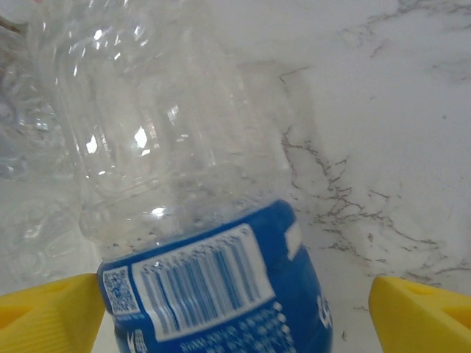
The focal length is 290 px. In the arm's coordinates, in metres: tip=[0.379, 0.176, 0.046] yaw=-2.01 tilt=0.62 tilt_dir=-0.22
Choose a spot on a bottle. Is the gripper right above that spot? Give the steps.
Bottle: pixel (207, 270)
Where the gripper would land: (237, 290)
Offset right in the image ≈ -0.002 m
Offset up in the image ≈ 0.010 m
Image right, in the arm's axes = (cos(yaw), sin(yaw)) = (cos(-2.01), sin(-2.01)) = (-0.425, -0.905)
Image up, in the arm's axes = (-sin(yaw), cos(yaw)) = (0.905, -0.425)
Move = offset right × image right + offset up × image up = -0.002 × (-0.425, -0.905) + 0.010 × (0.905, -0.425) = (0.010, -0.002) m
New position = tip + move = (0.379, 0.176) + (0.010, -0.002) = (0.389, 0.174) m
Length of the move = √(0.010² + (-0.002)²) = 0.010 m
Lined up (within 0.02 m)? 0.010 < 0.02, so yes
